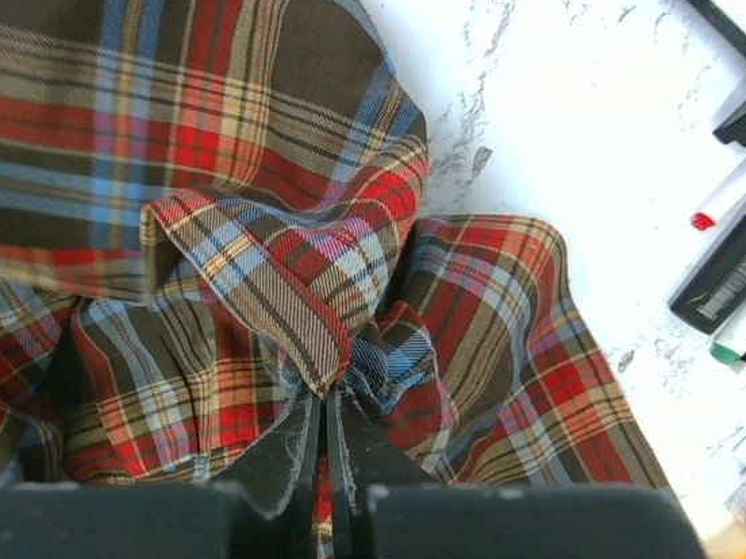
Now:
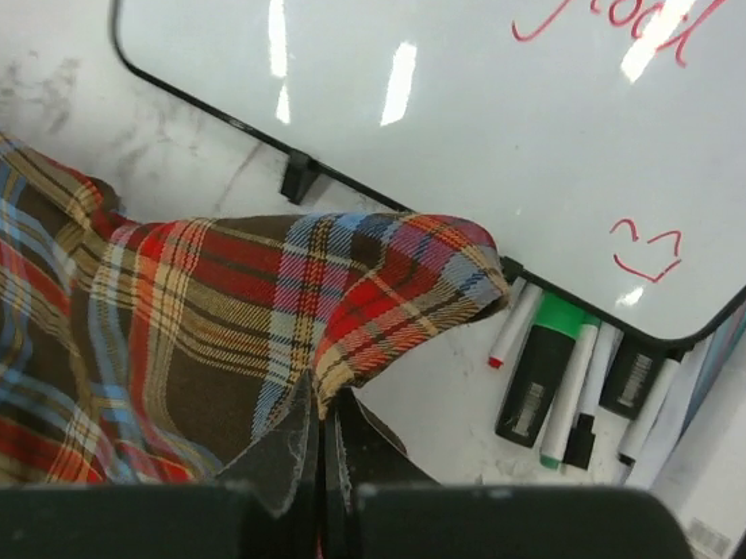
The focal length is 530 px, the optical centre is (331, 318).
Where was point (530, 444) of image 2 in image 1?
[710, 330]
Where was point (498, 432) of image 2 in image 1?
[673, 308]
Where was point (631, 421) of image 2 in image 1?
out of view
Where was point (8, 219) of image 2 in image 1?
out of view
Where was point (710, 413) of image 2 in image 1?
out of view
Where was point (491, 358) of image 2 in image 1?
[699, 215]
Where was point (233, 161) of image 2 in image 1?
out of view
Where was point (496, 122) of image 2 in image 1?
out of view
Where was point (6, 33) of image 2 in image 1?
out of view
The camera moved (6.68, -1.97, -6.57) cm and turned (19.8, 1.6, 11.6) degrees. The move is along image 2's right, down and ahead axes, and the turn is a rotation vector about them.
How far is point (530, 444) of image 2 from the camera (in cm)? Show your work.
Match in image 1: (710, 330)
Lens distortion: small
Without the rotation = (710, 330) rotated by (-19.8, -1.6, -11.6) degrees = (717, 439)
Disparity in x = 717 − 530 = 187 px
Pixels from centre = 717 − 331 = 386 px
Depth = (focal length × move right − pixels from centre × move ahead) ÷ disparity = (530 × 6.68 − 386 × (-6.57)) ÷ 187 = (3540.4 − (-2536.02)) ÷ 187 = 6076.42 ÷ 187 = 32.5 cm
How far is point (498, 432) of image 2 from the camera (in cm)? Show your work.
Match in image 1: (673, 308)
Lens distortion: small
Without the rotation = (673, 308) rotated by (-19.8, -1.6, -11.6) degrees = (672, 424)
Disparity in x = 672 − 498 = 174 px
Pixels from centre = 672 − 331 = 341 px
Depth = (focal length × move right − pixels from centre × move ahead) ÷ disparity = (530 × 6.68 − 341 × (-6.57)) ÷ 174 = (3540.4 − (-2240.37)) ÷ 174 = 5780.77 ÷ 174 = 33.2 cm
